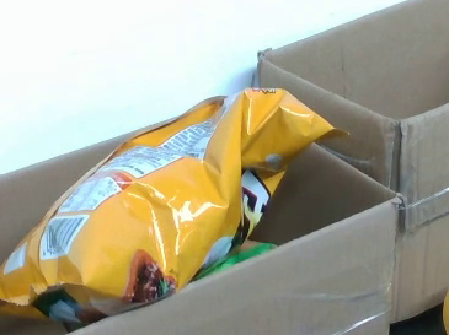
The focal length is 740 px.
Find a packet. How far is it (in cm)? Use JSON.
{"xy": [180, 194], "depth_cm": 42.4}
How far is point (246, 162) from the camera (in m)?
0.482
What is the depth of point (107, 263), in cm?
38.1
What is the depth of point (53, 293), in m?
0.423
